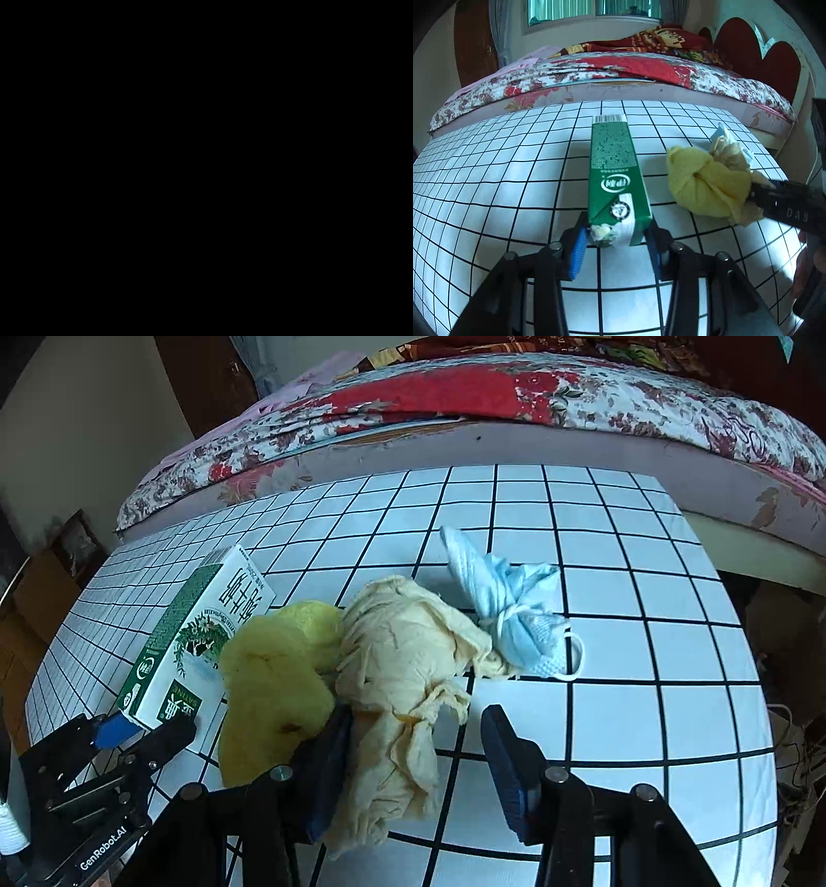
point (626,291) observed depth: 0.097 m
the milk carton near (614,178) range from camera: 0.106 m
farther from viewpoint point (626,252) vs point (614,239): point (626,252)
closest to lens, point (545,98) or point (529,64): point (545,98)
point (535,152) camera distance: 0.211 m
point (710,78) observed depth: 0.349 m
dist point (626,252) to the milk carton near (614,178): 0.063 m
